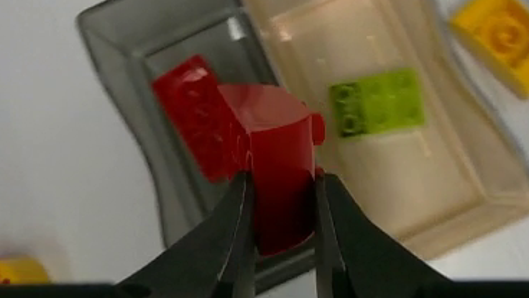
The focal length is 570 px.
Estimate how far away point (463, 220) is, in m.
0.306
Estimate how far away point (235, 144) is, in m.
0.161
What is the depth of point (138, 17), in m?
0.305
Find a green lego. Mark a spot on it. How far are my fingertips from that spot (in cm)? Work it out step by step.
Where the fingertips would meet: at (285, 188), depth ≈ 14.9 cm
Green lego: at (380, 102), depth ≈ 30.3 cm
Ahead = object depth − fingertip depth = 30.3 − 14.9 = 15.4 cm
Right of the fingertips ≈ 4.7 cm
Down from the fingertips ≈ -2.3 cm
Straight-line distance = √(ahead² + right² + down²) = √(15.4² + 4.7² + (-2.3)²) = 16.3 cm
